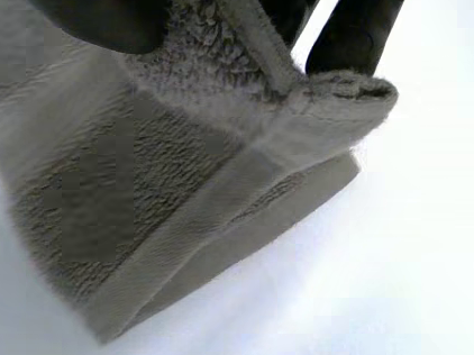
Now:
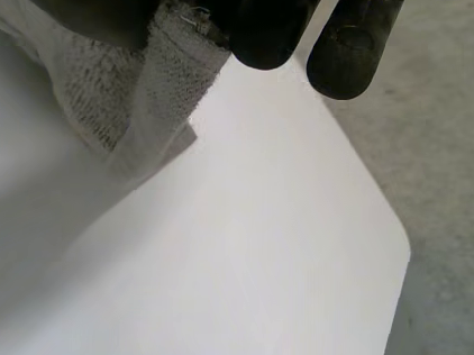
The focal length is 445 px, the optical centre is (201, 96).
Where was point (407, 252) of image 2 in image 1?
out of view
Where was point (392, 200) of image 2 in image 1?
out of view
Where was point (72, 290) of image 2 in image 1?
[228, 281]
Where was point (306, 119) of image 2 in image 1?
out of view
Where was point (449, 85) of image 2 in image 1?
out of view
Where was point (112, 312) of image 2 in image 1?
[280, 314]
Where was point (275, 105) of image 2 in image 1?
[473, 45]
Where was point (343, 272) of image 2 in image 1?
out of view
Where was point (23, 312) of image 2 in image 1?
[167, 307]
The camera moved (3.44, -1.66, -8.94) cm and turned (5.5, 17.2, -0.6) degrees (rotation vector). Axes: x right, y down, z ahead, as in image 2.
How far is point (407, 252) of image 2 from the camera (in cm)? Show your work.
In image 1: out of view, so can't triangulate
Depth by eye ≈ 71.1 cm
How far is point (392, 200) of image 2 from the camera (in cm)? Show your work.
In image 1: out of view, so can't triangulate
Depth by eye ≈ 74.8 cm
